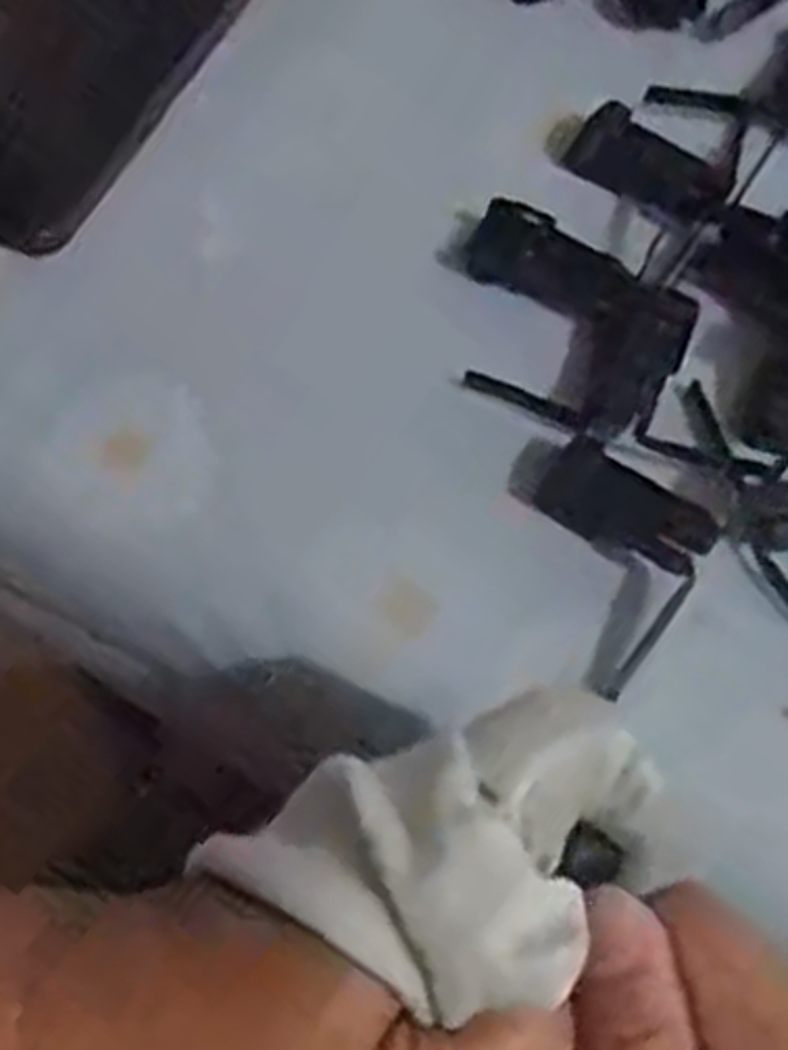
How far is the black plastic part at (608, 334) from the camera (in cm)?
38.2
